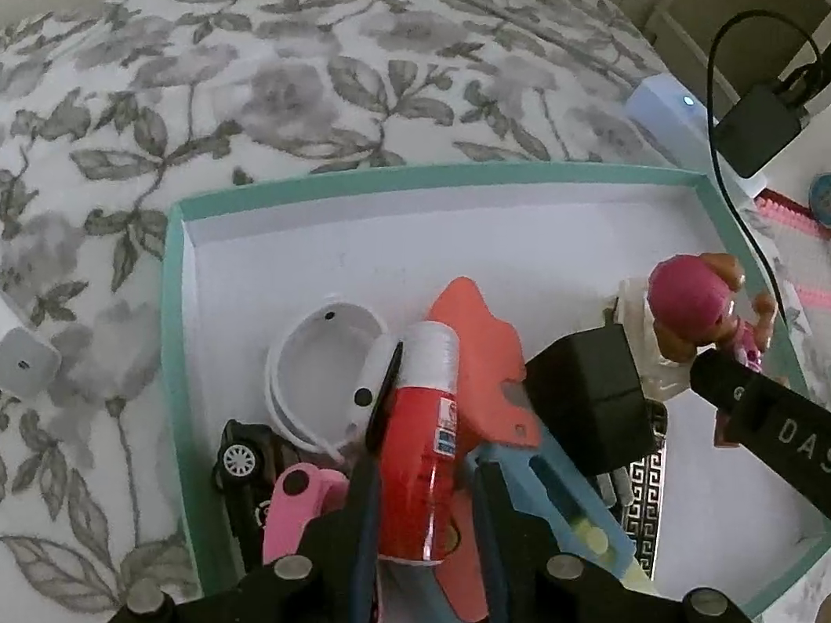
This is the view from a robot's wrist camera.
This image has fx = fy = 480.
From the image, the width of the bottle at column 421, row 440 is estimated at 2.2 centimeters.
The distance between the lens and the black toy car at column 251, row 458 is 13.7 centimeters.
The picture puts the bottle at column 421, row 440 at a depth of 14.2 centimeters.
